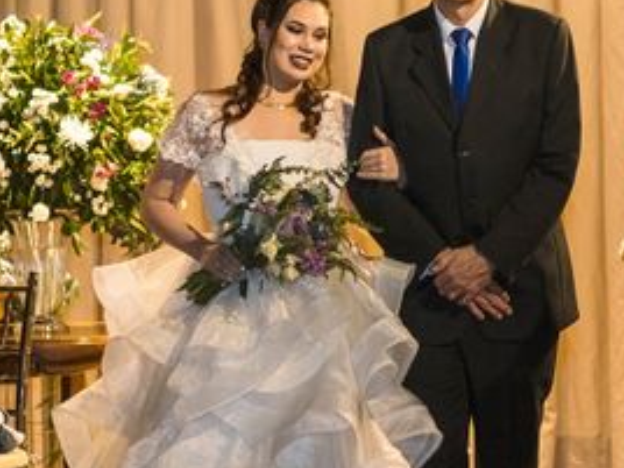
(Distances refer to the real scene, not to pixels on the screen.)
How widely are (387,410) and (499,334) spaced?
1.27ft

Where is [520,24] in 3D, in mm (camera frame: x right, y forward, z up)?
(541, 6778, 544)

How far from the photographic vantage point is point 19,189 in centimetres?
778

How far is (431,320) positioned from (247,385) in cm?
56

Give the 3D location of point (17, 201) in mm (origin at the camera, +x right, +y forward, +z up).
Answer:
(-875, 7784, 97)

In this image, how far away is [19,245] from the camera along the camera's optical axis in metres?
7.93

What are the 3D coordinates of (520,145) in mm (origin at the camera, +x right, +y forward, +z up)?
(536, 6721, 228)

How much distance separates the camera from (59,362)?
7.80m

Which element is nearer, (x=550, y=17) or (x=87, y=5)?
(x=550, y=17)

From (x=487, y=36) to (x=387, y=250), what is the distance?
0.61 m

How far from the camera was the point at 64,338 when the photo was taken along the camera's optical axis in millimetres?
7940

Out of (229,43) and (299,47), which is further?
(229,43)

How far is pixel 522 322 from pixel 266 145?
0.79 metres

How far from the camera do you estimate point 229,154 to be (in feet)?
21.9

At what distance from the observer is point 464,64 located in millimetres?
6756

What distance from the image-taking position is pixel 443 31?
6.77 m

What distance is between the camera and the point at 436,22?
22.2ft

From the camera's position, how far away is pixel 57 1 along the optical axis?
10.1 meters

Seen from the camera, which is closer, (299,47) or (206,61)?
(299,47)

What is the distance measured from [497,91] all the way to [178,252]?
0.93m

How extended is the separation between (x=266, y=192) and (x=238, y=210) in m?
0.08
